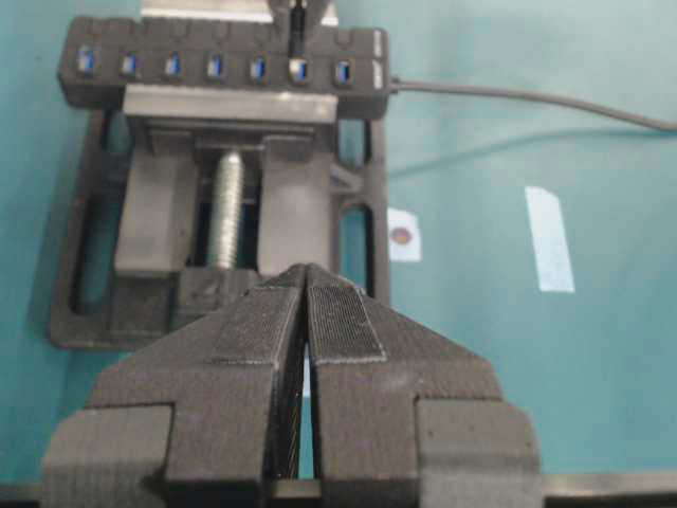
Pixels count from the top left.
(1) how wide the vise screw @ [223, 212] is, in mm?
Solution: The vise screw @ [223, 212] is roughly 13 millimetres across.
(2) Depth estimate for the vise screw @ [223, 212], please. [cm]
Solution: The distance from the camera to the vise screw @ [223, 212] is 29.3 centimetres.
